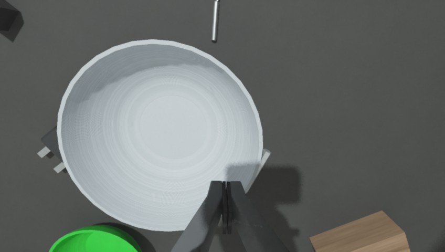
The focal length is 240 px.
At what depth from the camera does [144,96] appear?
0.233 meters

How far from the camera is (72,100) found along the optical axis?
18.9cm

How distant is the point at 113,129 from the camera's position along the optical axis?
9.18 inches

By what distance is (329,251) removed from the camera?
265mm

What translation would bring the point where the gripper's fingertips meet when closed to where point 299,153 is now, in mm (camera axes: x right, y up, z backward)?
(82, 15, -95)

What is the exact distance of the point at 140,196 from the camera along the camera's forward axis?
23.6 cm

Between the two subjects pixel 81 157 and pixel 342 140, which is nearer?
pixel 81 157

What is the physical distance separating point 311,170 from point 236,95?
5.25 inches

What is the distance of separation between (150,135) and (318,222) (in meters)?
0.223

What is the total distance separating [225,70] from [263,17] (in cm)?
8.0

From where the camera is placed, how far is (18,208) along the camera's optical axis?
27.6cm

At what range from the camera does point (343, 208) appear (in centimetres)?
28.1

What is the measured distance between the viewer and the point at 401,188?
0.274m

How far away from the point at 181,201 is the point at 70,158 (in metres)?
0.107

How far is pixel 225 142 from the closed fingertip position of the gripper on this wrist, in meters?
0.081

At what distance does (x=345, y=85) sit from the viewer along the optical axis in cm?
23.8

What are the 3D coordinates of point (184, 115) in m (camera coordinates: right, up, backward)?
(-0.039, 0.011, -0.241)

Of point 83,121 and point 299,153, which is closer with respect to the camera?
point 83,121

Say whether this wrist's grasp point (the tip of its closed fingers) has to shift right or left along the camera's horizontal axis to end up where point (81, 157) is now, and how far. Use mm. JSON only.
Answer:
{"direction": "left", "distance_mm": 128}

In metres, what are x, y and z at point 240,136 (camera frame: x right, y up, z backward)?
(0.017, -0.010, -0.223)

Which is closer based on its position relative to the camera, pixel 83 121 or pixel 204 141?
pixel 83 121

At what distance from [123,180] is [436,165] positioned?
0.342m

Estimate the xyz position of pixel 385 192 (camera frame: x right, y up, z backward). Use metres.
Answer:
(0.190, -0.077, -0.275)

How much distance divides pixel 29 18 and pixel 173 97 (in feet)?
0.483
